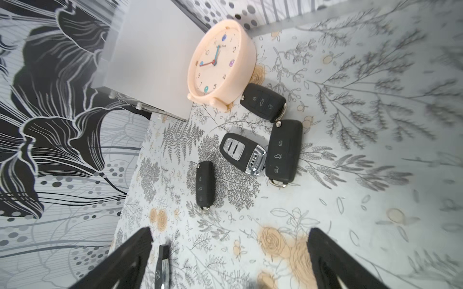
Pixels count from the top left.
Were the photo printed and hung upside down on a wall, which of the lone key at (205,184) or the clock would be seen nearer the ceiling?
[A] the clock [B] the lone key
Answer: B
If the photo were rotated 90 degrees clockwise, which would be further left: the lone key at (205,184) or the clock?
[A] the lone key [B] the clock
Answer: A
